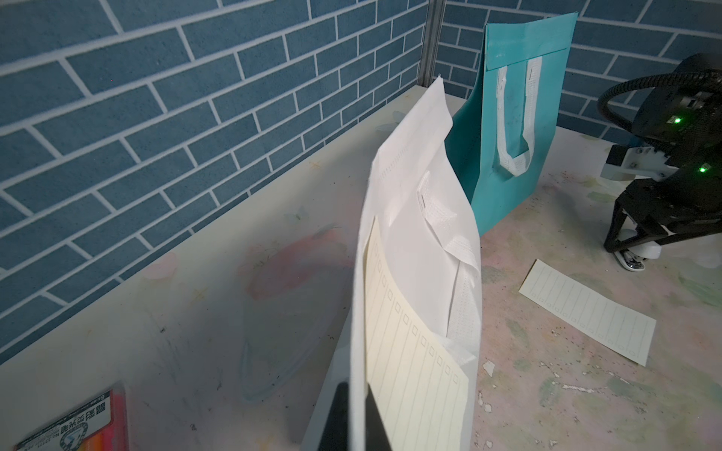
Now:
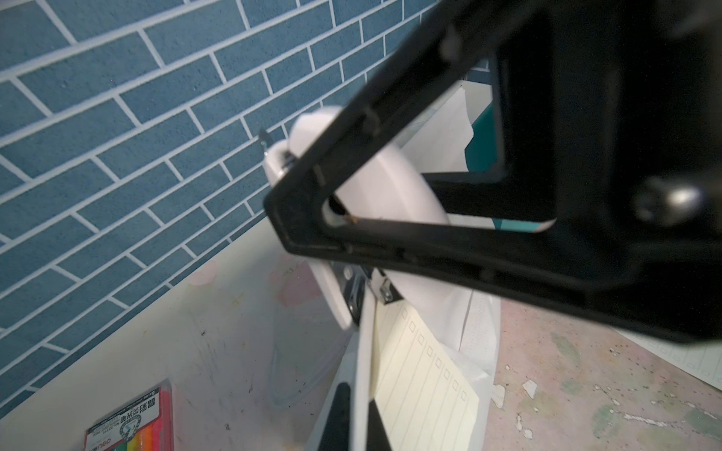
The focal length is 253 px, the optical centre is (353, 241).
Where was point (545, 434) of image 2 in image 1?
[501, 406]
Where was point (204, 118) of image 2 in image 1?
[167, 97]
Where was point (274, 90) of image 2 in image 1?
[246, 76]
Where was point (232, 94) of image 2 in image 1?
[200, 74]
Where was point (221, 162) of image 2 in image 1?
[185, 146]
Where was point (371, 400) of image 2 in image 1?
moved
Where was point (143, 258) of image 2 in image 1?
[88, 247]
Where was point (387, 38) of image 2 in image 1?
[360, 38]
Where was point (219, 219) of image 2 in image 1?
[180, 208]
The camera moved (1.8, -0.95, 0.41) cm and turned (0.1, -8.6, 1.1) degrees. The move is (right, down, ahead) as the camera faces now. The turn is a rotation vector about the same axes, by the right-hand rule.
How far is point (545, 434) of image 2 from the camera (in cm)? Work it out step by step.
In image 1: (501, 406)
Lens distortion: small, but non-square pixels can throw off triangulation
Estimated depth ≈ 24.9 cm
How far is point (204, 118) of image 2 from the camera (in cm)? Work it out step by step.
In image 1: (167, 97)
Lens distortion: small, but non-square pixels can throw off triangulation
Estimated depth ≈ 35.9 cm
